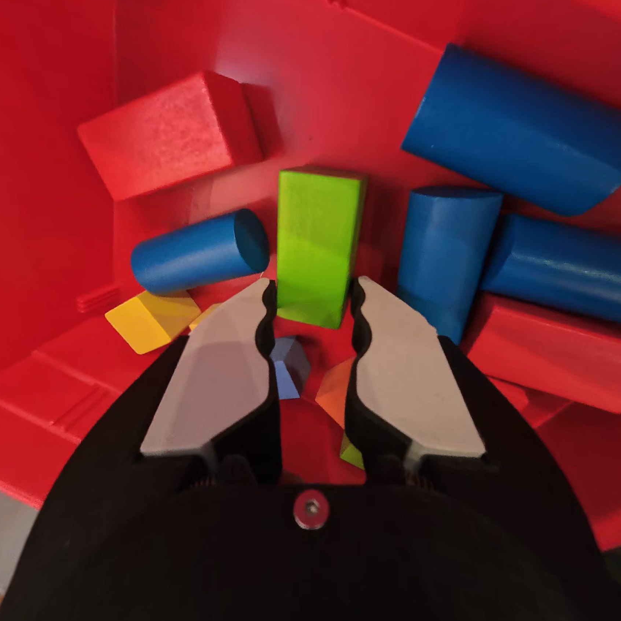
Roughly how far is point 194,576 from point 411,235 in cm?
10.4

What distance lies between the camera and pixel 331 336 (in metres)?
0.168

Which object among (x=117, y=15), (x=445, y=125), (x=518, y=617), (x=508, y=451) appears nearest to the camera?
(x=518, y=617)

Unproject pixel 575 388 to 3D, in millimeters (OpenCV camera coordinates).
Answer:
(102, 30, 113)

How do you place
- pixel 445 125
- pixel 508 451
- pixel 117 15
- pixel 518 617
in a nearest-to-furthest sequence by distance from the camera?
pixel 518 617 < pixel 508 451 < pixel 445 125 < pixel 117 15

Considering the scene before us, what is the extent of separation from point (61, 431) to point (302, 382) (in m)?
0.116

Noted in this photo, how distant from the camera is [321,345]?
0.173m

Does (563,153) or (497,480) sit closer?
(497,480)

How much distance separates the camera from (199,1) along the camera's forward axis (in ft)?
0.353

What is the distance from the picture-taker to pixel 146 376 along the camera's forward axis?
0.079 meters

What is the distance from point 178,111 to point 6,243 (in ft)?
0.309

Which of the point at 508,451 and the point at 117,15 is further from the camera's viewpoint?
the point at 117,15

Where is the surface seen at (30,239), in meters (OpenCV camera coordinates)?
(-0.124, -0.032, 0.131)

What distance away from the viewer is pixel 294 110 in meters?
0.117

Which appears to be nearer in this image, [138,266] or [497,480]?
[497,480]

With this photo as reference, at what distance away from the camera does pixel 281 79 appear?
11.3 cm

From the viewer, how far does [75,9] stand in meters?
0.104

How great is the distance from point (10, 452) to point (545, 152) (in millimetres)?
228

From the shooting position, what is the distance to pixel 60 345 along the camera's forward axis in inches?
6.62

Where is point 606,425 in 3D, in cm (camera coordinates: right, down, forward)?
(13.2, 5.1, 13.1)

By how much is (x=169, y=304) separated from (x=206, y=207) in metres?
0.057

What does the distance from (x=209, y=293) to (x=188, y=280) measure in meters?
0.035

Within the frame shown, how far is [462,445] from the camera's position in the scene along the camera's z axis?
2.47 inches
